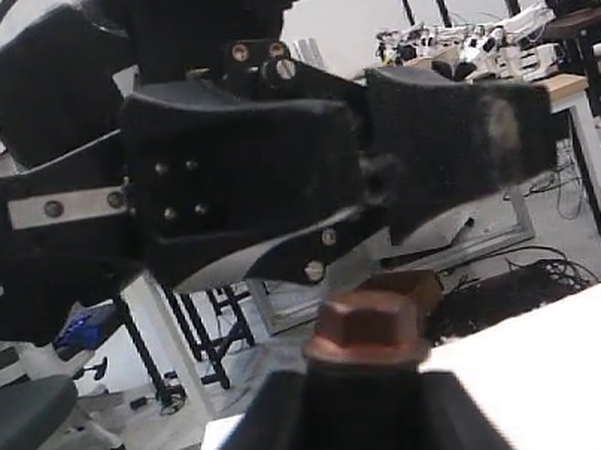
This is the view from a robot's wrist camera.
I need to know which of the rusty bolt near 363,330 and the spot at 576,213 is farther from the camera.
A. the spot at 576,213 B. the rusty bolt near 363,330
A. the spot at 576,213
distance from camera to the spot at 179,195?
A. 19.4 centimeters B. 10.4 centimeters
A. 19.4 centimeters
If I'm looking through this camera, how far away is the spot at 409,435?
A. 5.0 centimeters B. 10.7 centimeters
B. 10.7 centimeters
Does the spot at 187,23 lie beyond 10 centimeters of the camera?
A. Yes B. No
A. Yes
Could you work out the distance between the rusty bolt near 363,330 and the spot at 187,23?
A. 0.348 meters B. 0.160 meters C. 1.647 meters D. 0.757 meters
B. 0.160 meters
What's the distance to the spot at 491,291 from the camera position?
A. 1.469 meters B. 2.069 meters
B. 2.069 meters
